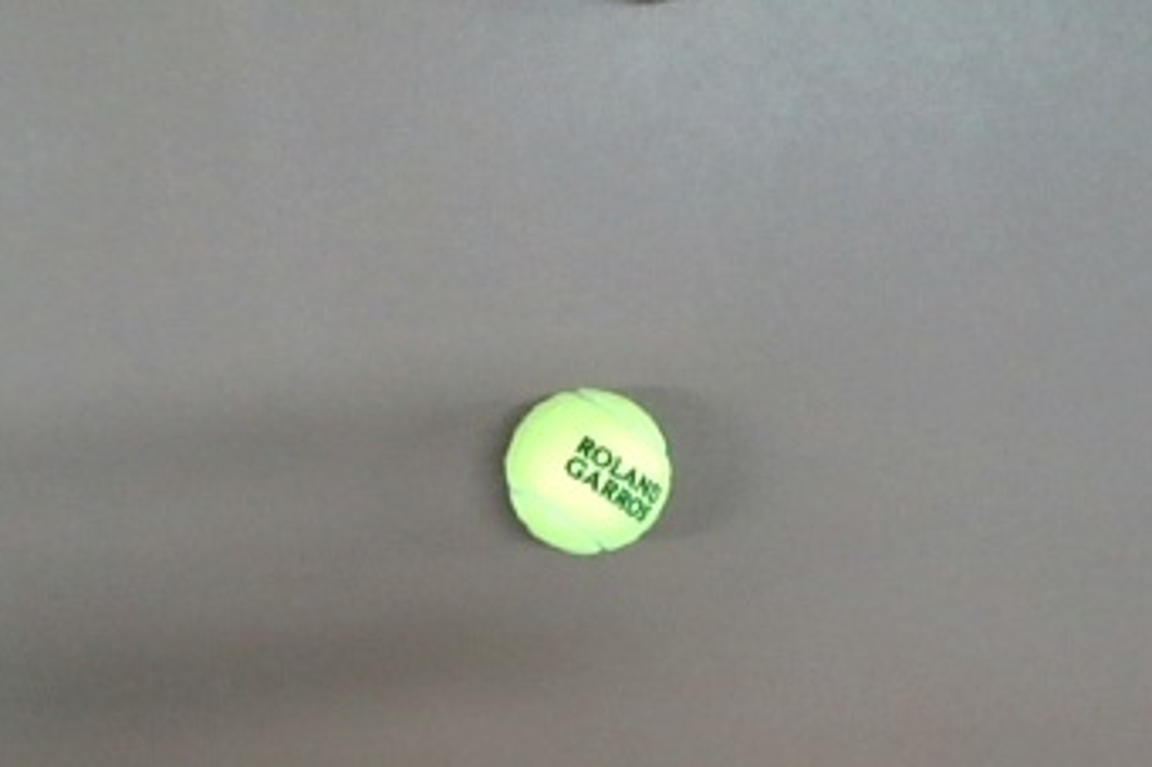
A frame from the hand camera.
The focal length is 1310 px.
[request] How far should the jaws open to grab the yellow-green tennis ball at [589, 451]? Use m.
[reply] Approx. 0.067 m
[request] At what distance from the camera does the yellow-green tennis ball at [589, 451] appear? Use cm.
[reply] Approx. 52.6 cm
